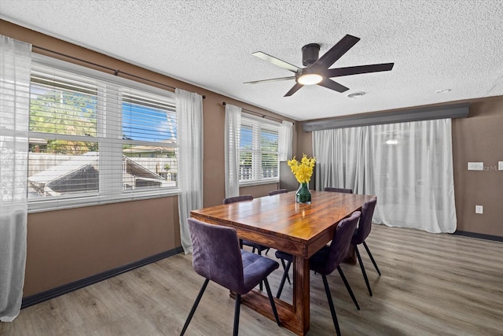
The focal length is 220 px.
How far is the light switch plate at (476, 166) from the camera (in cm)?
372.8
